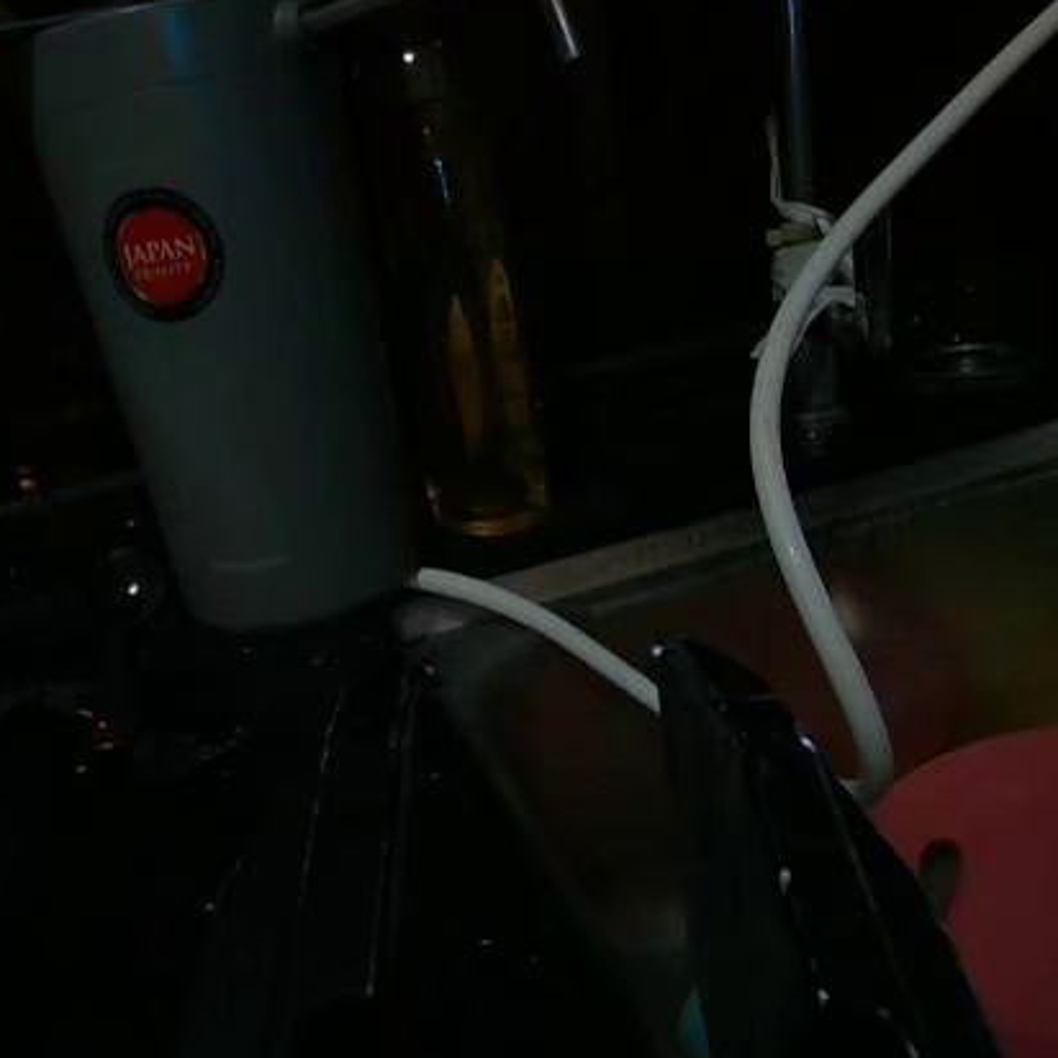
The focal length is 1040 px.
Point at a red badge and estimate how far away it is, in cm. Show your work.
Pixel: (163, 237)
Edge pixels: (165, 193), (165, 319)
Span in the image = 319 - 193 = 126 px
True span ≈ 4.6 cm
Depth = focal length × true span / span in the image = 1040 × 4.6 / 126 = 38.0 cm
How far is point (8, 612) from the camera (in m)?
0.521
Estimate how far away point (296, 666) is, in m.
0.419
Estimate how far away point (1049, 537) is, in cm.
54.0
